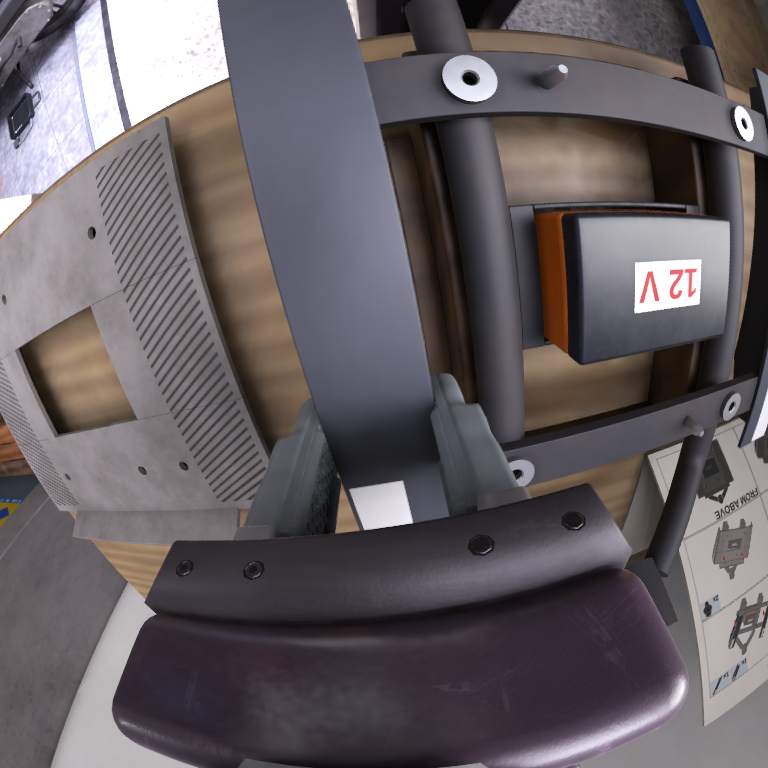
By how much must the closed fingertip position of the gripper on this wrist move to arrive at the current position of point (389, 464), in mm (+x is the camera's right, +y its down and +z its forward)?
(3, 19, -14)

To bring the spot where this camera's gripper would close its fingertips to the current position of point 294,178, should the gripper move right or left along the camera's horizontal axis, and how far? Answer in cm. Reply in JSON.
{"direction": "left", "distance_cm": 2.7}

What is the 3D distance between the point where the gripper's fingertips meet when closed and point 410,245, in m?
0.105

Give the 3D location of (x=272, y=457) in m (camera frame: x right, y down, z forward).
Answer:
(-0.037, 0.024, 0.112)

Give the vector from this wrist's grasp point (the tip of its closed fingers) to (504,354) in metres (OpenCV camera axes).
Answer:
(0.058, -0.027, 0.008)

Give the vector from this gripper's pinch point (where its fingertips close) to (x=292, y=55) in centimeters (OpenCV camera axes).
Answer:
(-2.8, -11.7, -7.8)

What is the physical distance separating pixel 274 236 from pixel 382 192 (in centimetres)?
3.6

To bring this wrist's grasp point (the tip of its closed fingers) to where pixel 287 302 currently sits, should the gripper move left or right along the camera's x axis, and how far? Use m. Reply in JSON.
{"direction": "left", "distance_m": 0.031}

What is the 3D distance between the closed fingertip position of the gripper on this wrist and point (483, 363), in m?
0.057

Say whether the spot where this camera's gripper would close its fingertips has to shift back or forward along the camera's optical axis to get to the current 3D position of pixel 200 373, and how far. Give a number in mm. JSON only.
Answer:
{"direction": "forward", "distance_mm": 59}

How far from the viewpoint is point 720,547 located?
0.673 feet

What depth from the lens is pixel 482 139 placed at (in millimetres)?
120

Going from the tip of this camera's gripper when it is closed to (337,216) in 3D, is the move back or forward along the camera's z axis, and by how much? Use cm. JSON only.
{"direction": "back", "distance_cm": 5.3}

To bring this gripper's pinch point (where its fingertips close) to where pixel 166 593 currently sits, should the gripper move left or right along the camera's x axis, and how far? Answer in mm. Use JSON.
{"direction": "left", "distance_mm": 44}

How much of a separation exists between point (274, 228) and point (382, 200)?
0.035 m

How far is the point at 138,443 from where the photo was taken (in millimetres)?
237

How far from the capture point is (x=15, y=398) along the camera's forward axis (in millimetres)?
219

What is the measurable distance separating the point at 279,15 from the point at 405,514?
20.4 cm

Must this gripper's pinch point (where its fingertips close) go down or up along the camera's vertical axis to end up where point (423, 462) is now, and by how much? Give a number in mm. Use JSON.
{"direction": "down", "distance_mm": 19}

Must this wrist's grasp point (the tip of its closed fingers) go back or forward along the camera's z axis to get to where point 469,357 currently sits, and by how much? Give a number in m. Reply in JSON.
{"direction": "forward", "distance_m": 0.035}
